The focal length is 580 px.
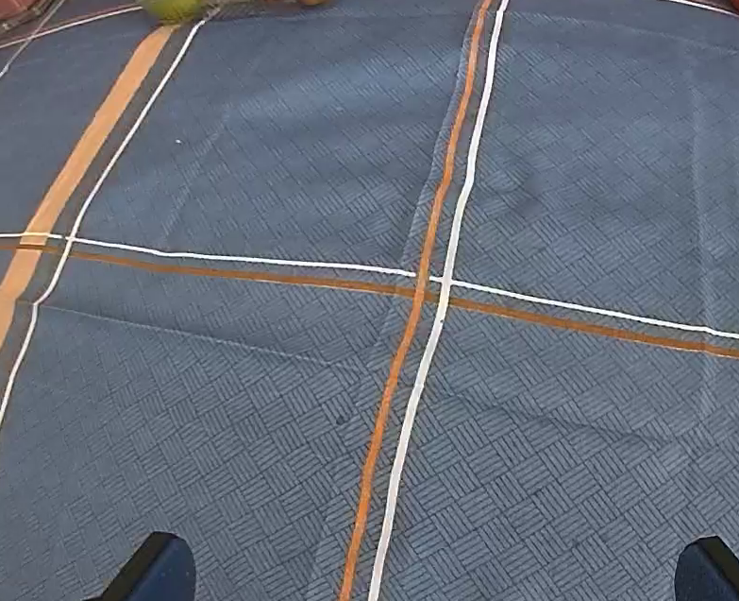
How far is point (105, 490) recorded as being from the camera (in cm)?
21.0

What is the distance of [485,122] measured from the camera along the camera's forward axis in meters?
0.255

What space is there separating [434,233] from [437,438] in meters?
0.084

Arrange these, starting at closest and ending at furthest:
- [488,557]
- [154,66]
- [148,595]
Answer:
[148,595] < [488,557] < [154,66]

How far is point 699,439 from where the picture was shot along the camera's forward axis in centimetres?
17.1

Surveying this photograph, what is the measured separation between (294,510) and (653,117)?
22.7 cm

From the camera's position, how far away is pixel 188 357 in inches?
9.03

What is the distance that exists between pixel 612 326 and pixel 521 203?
6.4 centimetres

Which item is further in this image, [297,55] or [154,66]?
[154,66]

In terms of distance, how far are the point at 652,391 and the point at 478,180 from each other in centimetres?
11.3

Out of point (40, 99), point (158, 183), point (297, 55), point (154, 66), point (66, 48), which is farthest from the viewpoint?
point (66, 48)

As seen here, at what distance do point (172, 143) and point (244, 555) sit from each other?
0.216m

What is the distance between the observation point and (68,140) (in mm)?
328

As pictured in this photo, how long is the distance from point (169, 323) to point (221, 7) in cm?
23.1

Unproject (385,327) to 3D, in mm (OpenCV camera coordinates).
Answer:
(6, 10, 217)

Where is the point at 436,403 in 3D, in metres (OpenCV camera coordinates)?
(0.023, 0.036, 0.198)

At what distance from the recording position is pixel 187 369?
0.227 metres

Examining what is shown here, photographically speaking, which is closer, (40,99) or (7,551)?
(7,551)

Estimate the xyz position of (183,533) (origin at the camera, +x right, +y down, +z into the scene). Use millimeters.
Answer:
(-71, 84, 195)

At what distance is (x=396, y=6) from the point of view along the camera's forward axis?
312mm

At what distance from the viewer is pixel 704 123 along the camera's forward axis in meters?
0.229

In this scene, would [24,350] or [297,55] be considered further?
[297,55]

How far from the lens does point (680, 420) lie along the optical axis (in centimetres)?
17.6
